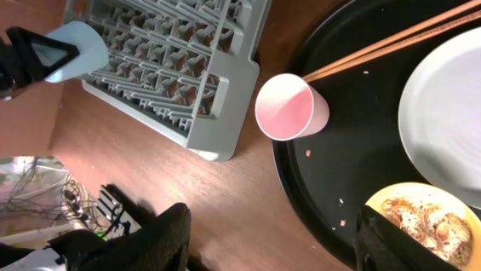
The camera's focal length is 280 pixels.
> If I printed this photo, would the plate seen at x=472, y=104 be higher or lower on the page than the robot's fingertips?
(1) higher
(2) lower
(1) higher
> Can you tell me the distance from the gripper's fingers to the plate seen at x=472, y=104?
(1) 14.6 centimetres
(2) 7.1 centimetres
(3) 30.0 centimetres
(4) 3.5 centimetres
(3) 30.0 centimetres
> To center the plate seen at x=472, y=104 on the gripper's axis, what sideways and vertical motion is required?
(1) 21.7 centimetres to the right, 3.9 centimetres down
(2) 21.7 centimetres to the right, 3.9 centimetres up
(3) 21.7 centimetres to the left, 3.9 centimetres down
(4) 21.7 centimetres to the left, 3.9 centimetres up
(1) 21.7 centimetres to the right, 3.9 centimetres down
